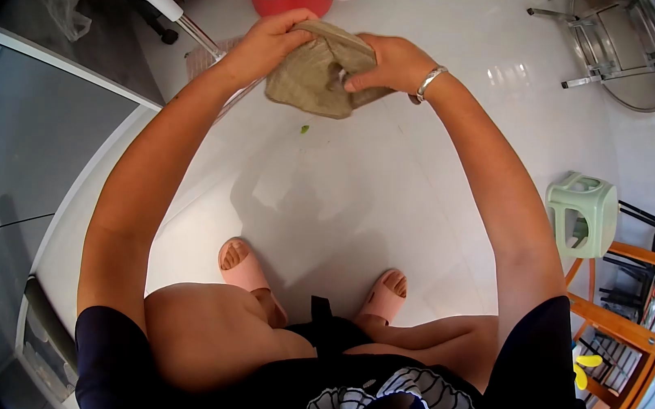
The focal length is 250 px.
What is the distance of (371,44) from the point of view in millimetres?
269

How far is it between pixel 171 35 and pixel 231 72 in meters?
0.496

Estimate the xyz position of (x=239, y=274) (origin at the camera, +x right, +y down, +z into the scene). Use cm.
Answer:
(-19.1, 15.1, 51.0)

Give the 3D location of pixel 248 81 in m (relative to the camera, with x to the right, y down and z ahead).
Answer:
(-0.086, -0.133, 0.238)

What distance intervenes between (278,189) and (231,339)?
3.585 feet

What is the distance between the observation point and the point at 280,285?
559 millimetres

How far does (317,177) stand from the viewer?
1048mm

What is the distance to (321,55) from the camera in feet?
0.938

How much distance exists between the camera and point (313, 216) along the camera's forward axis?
1210 millimetres

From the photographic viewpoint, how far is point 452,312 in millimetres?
1311

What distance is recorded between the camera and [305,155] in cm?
104.2

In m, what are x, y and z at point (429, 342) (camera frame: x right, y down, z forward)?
(0.157, 0.214, 0.324)

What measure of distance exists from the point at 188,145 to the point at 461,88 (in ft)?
0.998

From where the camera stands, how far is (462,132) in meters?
0.230

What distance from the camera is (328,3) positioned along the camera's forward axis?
470 mm
